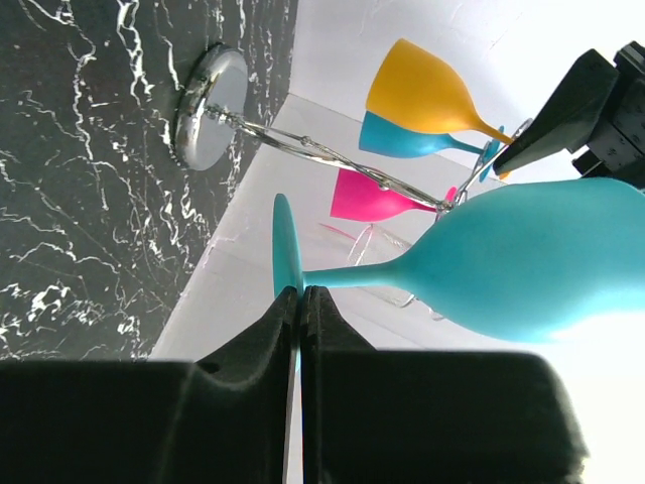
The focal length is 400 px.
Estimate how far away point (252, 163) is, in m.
0.81
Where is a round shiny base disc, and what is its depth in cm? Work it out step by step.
Pixel: (218, 83)
Endpoints: (189, 167), (232, 49)
Span in the image = sqrt((232 - 189)^2 + (167 - 49)^2) = 126 px
True span: about 13.8 cm
Depth = focal length * true span / span in the image = 400 * 13.8 / 126 = 43.8 cm
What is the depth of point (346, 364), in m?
0.03
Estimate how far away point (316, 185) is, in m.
0.84
